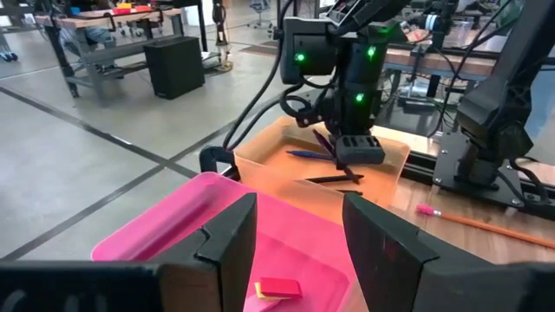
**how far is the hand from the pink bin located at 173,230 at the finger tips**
roughly 34.1 cm

